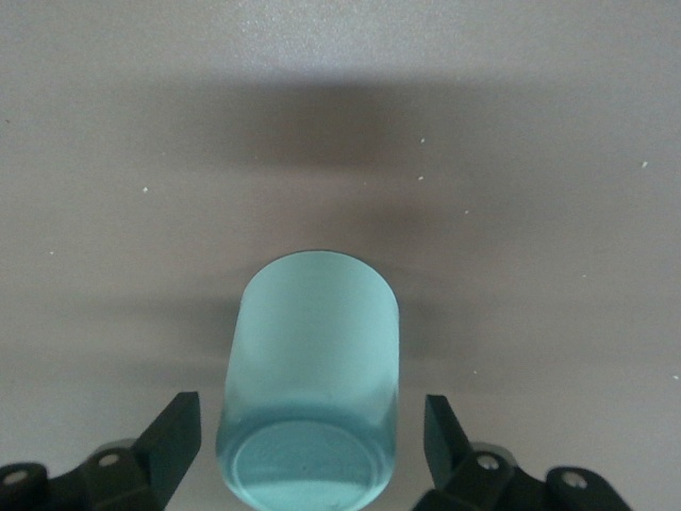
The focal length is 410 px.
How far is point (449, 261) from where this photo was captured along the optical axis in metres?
0.185

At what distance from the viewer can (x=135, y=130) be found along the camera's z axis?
0.163 meters

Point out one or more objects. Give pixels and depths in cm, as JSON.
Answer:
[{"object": "cup", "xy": [309, 351], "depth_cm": 13.4}]

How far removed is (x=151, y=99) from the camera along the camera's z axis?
158 millimetres

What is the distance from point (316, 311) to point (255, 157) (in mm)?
67

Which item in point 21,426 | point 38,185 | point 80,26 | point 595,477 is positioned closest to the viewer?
point 595,477

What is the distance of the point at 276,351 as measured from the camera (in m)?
0.136

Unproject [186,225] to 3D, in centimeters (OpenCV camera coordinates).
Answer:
(-6.9, -1.4, 18.0)

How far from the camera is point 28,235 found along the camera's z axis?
18.4cm

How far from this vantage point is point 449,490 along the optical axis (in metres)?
0.091

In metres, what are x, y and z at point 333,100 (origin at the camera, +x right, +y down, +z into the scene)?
(-0.004, -0.060, 0.157)

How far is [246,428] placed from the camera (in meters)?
0.119

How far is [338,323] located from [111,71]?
5.02 inches

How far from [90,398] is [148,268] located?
3.73 inches

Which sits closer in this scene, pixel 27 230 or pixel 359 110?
pixel 359 110

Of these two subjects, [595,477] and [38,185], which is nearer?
[595,477]

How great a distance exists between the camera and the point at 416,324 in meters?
0.199

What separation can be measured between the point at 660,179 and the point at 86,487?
0.220 metres
